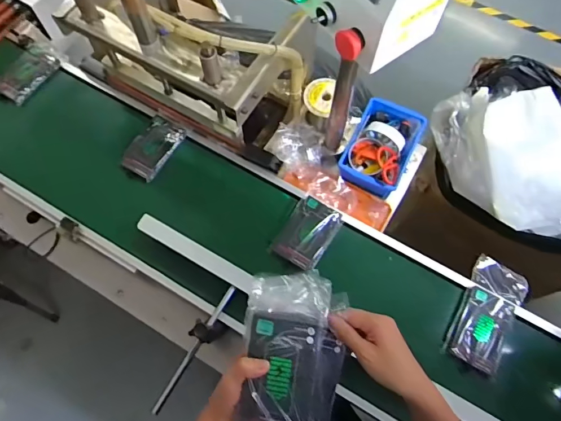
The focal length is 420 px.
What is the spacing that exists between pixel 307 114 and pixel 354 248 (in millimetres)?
352

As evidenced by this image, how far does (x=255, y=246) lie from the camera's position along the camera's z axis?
31.45 inches

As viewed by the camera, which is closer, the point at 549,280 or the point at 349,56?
the point at 349,56

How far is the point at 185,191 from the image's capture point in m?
0.84

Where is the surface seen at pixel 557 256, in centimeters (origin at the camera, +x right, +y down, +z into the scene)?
(64.0, 10.6, 97.4)

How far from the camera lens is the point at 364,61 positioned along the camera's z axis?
54.8cm

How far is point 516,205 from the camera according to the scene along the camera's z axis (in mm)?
1009

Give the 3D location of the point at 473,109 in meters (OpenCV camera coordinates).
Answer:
(0.489, -0.255, 1.067)

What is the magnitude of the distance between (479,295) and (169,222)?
0.59 m

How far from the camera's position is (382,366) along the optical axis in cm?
46.8

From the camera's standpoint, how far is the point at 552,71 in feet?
3.97

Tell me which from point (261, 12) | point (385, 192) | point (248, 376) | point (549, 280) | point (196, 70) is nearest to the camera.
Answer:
point (248, 376)

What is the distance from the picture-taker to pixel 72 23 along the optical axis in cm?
75.0

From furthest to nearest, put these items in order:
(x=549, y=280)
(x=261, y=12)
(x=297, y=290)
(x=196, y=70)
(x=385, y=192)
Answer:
(x=261, y=12) > (x=549, y=280) > (x=385, y=192) > (x=196, y=70) > (x=297, y=290)

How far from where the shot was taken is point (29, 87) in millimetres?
899

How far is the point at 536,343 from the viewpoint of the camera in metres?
0.72

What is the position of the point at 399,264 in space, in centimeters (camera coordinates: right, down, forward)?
(21.8, 10.0, 77.2)

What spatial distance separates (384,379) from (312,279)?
137 millimetres

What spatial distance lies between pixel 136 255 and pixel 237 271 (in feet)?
0.68

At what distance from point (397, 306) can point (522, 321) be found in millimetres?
218

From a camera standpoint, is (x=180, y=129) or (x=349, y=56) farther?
(x=180, y=129)

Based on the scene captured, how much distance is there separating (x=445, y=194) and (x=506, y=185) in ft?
0.46

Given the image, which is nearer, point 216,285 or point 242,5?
point 216,285
